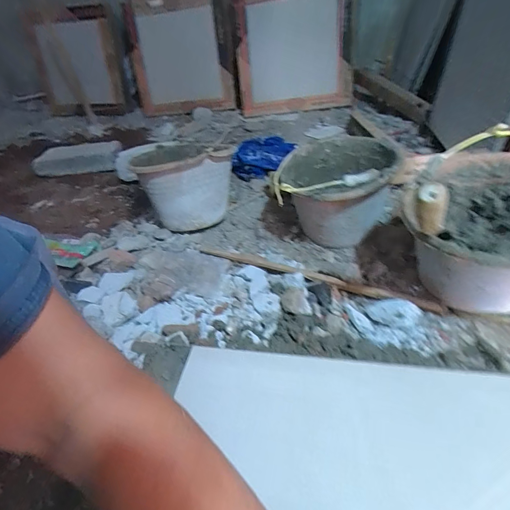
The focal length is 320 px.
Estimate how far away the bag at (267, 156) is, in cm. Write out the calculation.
Edge pixels: (237, 148), (295, 147)
True size ~ 21.7 cm
Size in pixels = sqrt((295 - 237)**2 + (148 - 147)**2) = 58 px
Depth = focal length * true size / size in pixels = 320 * 21.7 / 58 = 119.7 cm
